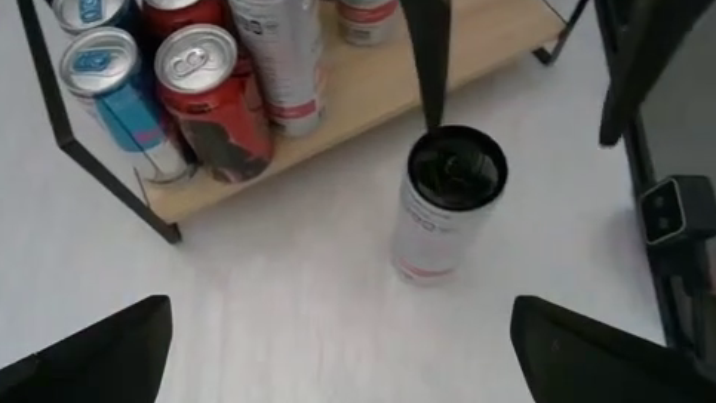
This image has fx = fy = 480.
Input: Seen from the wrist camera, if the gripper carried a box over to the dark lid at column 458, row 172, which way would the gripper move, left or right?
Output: right
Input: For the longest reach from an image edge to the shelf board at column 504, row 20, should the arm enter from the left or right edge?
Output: left
